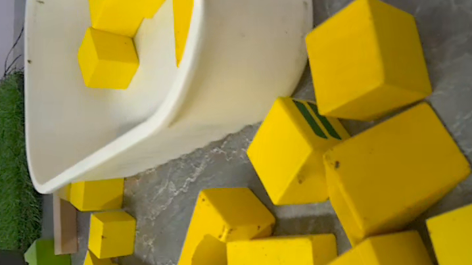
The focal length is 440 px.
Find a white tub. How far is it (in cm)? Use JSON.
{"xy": [95, 133], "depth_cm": 34.3}
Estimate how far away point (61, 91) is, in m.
0.335
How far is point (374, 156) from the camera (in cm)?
15.0
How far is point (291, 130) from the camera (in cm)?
16.7
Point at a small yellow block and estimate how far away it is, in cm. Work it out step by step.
Position in the image: (367, 62)
Endpoints: (311, 71), (420, 44)
Size in pixels = sqrt((420 - 311)^2 + (71 - 44)^2) = 112 px
True size: about 3.9 cm
Depth = focal length * true size / size in pixels = 440 * 3.9 / 112 = 15.3 cm
